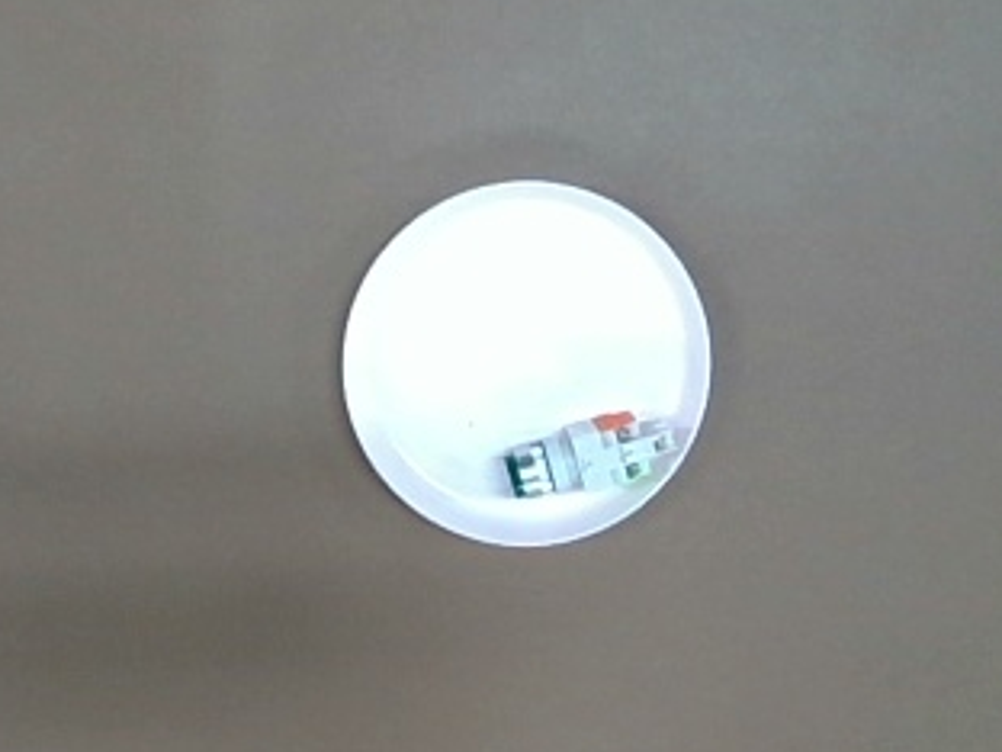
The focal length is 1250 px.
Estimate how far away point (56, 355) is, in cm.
65.8
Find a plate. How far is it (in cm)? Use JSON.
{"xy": [521, 313], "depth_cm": 63.9}
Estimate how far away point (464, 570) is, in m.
0.659
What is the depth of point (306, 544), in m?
0.662
